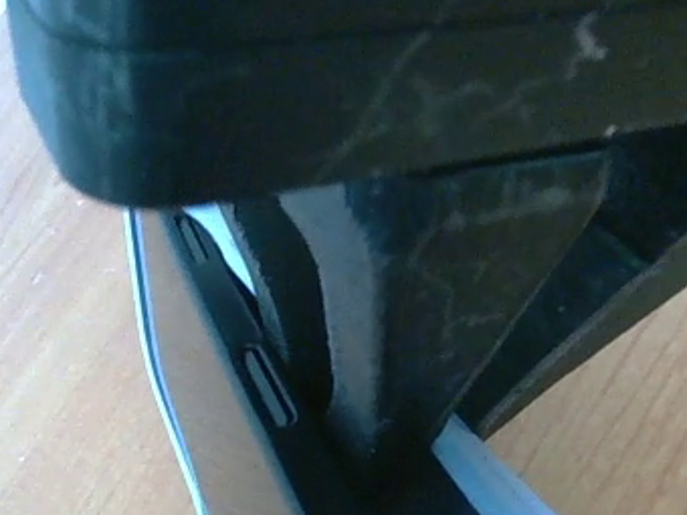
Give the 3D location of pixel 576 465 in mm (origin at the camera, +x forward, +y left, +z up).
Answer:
(161, -47, -42)

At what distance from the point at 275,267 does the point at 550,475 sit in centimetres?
8.9

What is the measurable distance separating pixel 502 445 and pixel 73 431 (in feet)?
0.45

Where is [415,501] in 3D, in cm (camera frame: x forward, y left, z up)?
(8.9, -0.8, -2.8)

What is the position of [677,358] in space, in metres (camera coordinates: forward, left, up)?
(0.164, -0.068, -0.021)

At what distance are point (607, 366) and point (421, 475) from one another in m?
0.09

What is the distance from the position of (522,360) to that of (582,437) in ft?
0.27

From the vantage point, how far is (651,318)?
0.17 m

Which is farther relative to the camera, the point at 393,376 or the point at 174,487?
the point at 174,487

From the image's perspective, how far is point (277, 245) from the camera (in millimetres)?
104

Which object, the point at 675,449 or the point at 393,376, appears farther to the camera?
the point at 675,449

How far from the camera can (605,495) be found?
155mm

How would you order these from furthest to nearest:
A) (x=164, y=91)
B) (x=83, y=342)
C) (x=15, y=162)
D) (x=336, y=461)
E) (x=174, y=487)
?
(x=15, y=162) > (x=83, y=342) > (x=174, y=487) > (x=336, y=461) > (x=164, y=91)

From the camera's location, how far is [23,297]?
0.964ft

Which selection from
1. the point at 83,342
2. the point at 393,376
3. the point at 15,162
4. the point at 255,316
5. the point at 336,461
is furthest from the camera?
the point at 15,162

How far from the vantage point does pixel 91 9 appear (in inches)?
1.37

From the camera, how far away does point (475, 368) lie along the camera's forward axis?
0.07 metres

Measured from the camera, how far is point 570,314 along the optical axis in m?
0.08

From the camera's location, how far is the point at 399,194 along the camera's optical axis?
49 mm

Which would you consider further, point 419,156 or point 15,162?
point 15,162

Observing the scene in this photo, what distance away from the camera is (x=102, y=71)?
3.6 centimetres

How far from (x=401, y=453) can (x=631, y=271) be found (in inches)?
1.23
